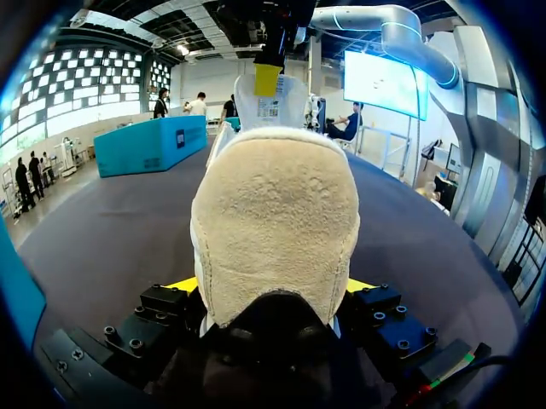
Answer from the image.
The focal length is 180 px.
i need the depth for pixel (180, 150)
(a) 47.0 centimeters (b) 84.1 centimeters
(a) 47.0 centimeters

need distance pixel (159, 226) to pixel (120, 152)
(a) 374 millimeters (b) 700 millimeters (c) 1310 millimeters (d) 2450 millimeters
(a) 374 millimeters

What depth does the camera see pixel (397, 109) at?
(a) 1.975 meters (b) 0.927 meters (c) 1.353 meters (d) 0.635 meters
(c) 1.353 meters

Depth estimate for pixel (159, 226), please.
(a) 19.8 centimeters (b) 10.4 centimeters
(a) 19.8 centimeters

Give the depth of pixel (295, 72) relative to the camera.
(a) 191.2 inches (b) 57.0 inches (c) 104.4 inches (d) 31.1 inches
(a) 191.2 inches

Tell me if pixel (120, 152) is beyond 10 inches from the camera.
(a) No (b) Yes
(b) Yes

